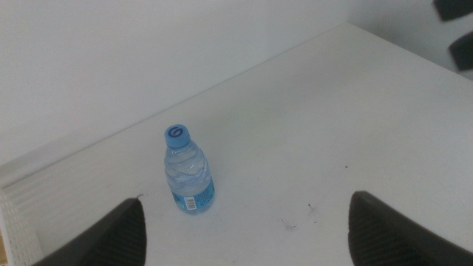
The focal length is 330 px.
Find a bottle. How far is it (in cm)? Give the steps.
Location: (186, 165)
Opposite edges: (166, 175), (207, 163)
Apparent size = √((207 - 166)² + (175 - 163)²) = 43 px
Real size ≈ 5.9 cm
Distance = focal length × real size / apparent size = 330 × 5.9 / 43 = 45.3 cm
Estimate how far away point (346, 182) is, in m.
0.553
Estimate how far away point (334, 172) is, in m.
0.569
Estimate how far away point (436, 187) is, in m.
0.529
